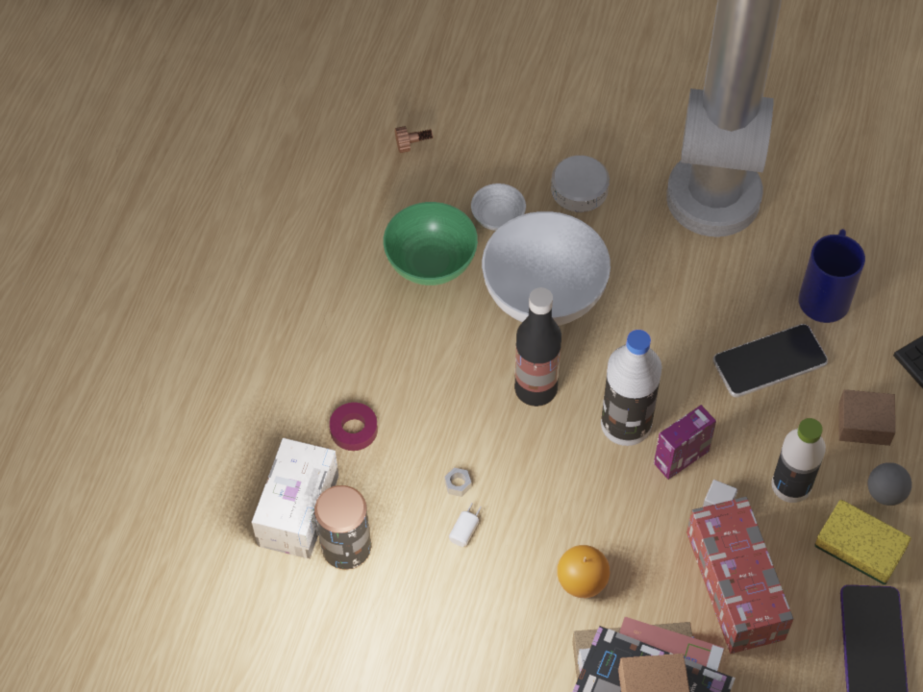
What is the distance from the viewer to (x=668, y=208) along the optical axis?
2.594 meters

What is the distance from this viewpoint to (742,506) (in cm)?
226.2

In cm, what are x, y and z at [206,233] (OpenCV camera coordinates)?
(-37.5, -16.6, 257.8)

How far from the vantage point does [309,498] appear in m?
2.267

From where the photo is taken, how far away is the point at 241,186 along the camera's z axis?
103.18 inches

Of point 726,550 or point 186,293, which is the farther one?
point 186,293

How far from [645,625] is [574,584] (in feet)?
0.399

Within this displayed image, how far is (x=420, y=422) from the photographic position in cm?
241.0

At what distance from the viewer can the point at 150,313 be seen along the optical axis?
8.221 ft

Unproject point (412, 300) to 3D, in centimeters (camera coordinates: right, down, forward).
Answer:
(-7.0, -6.5, 251.4)

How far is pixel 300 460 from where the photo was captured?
7.531 feet

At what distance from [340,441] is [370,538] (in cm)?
15.4

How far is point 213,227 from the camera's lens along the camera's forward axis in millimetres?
2583

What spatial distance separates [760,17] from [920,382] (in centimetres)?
55.9

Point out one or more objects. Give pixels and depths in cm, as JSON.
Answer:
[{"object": "bottle", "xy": [537, 352], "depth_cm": 230.1}, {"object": "bowl", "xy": [497, 205], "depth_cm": 259.5}]

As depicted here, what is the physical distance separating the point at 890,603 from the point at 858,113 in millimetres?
809

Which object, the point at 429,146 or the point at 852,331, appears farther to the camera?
the point at 429,146
